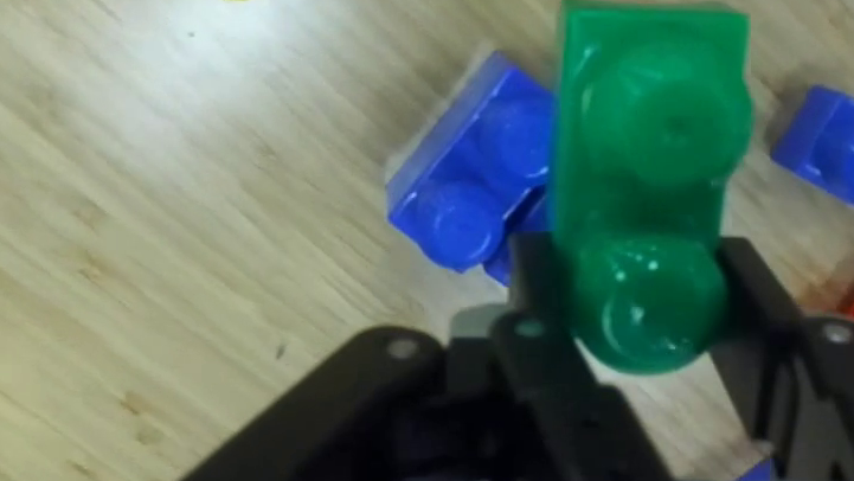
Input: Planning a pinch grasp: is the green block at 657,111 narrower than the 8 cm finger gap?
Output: Yes.
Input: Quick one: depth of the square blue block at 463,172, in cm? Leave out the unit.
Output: 26.9
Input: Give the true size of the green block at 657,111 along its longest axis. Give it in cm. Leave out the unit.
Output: 6.3
